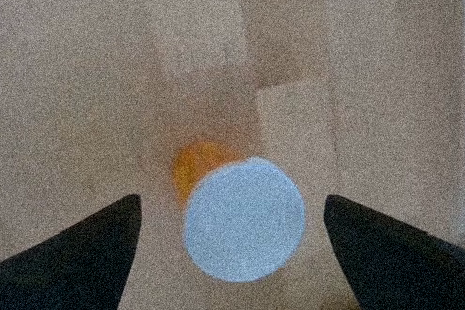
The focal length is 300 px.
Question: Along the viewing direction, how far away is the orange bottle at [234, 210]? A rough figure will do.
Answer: 0.10 m

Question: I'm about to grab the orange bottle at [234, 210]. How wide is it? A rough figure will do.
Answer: 0.04 m

